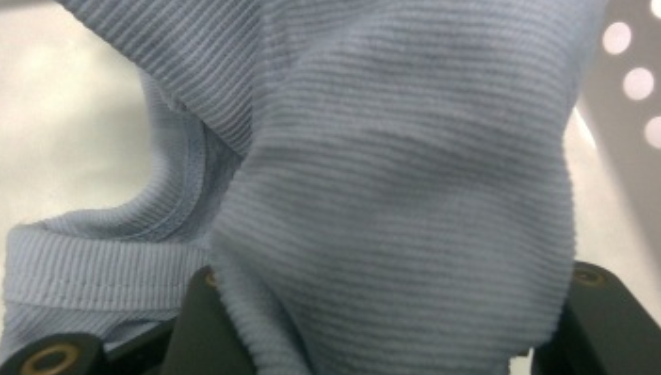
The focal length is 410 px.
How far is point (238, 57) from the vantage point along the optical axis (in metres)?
0.08

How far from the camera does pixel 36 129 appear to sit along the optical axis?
0.11 metres

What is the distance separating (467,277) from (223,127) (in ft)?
0.19

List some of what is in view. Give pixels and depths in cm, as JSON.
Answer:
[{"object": "cloth", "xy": [394, 166], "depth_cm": 5.6}]

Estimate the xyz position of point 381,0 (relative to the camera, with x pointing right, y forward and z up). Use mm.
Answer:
(8, 60, 27)

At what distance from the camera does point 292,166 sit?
6.1cm

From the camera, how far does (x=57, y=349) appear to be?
0.06 meters

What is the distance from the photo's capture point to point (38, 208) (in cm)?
10.4

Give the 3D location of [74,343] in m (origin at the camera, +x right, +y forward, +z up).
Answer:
(-0.039, 0.063, -0.024)

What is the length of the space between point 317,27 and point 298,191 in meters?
0.03

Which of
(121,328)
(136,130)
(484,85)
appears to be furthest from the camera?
(136,130)

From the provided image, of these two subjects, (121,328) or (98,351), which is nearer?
(98,351)

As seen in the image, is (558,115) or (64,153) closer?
(558,115)

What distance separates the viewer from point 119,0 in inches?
2.91

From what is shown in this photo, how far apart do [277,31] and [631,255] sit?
0.12 m

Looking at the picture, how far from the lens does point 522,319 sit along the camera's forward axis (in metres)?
0.06

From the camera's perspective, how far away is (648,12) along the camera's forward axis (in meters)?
0.10
